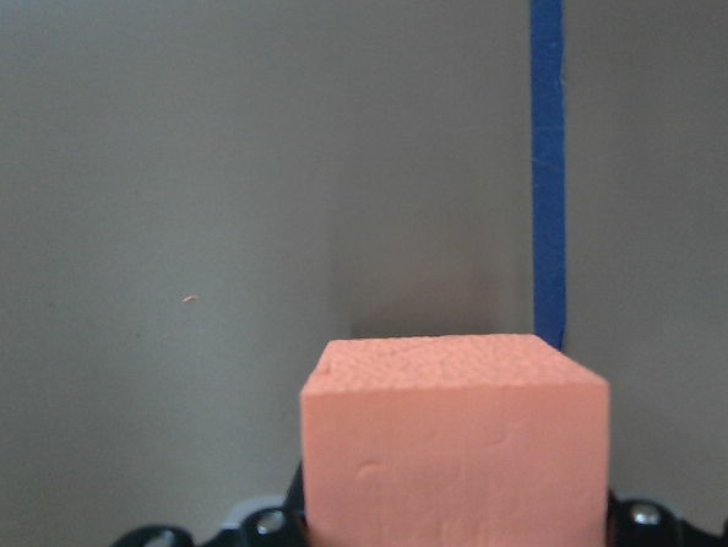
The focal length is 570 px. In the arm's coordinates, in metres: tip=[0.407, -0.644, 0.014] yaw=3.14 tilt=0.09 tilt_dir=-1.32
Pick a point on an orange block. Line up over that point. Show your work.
Orange block: pixel (445, 442)
Where the gripper would land: (436, 459)
Error right in the picture ≈ 0.000 m
Error up in the picture ≈ 0.019 m
Picture right, in the arm's axes = (cos(yaw), sin(yaw)) = (cos(3.14), sin(3.14)) = (-1.000, 0.002)
Picture up, in the arm's axes = (-sin(yaw), cos(yaw)) = (-0.002, -1.000)
Move = error right × picture right + error up × picture up = 0.000 × (-1.000, 0.002) + 0.019 × (-0.002, -1.000) = (0.000, -0.019) m
Target = tip + move = (0.407, -0.644) + (0.000, -0.019) = (0.407, -0.663) m
Length of the move = √(0.000² + (-0.019)²) = 0.019 m
Lined up already (within 0.02 m)? 0.019 < 0.02, so yes
